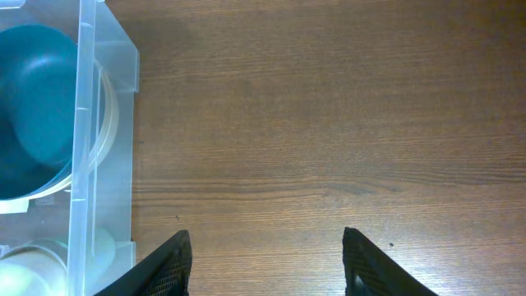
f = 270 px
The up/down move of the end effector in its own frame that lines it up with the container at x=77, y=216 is 8 cm down.
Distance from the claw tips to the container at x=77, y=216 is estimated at 20 cm.
